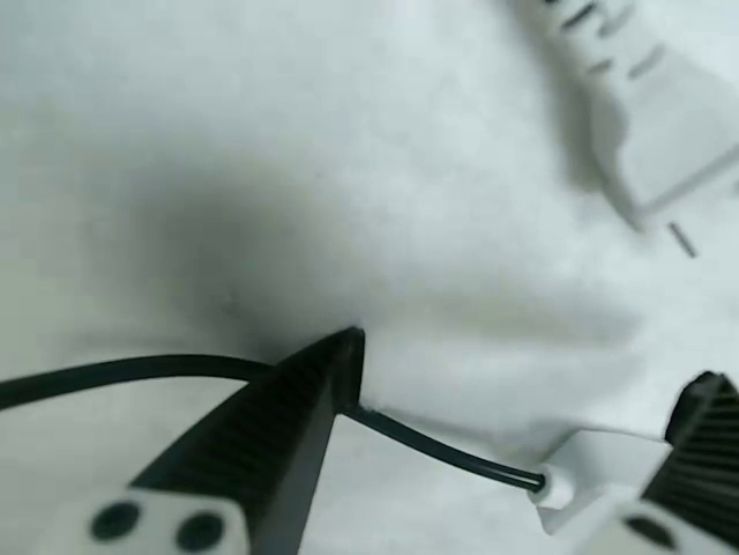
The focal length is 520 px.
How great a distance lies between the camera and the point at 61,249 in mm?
96

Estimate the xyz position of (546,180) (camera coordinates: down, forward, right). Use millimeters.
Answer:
(-15, 90, 31)

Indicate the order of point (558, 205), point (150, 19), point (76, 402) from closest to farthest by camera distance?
point (150, 19) → point (558, 205) → point (76, 402)

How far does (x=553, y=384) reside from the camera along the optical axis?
12.7 cm

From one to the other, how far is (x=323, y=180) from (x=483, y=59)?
0.101 feet

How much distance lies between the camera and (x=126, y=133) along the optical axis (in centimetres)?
8.1

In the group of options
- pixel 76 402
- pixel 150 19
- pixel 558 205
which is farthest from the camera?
pixel 76 402

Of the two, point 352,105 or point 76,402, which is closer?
point 352,105

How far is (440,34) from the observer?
73 mm

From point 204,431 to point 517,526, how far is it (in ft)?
0.421

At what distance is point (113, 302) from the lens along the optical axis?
10.5 cm

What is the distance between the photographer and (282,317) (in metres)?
0.109

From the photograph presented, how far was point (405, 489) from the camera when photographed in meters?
0.155

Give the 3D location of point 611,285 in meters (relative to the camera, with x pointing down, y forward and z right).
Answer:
(0.003, 0.106, 0.050)

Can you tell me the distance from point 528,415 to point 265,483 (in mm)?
78

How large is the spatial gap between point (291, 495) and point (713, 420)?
0.074 metres

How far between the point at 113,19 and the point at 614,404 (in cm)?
13.3

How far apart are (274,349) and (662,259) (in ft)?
0.267

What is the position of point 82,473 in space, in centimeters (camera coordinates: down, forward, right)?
(5.4, 14.1, -7.5)

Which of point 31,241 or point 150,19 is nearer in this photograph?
point 150,19

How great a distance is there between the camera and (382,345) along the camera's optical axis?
11.6 centimetres

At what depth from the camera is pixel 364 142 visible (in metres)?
0.083
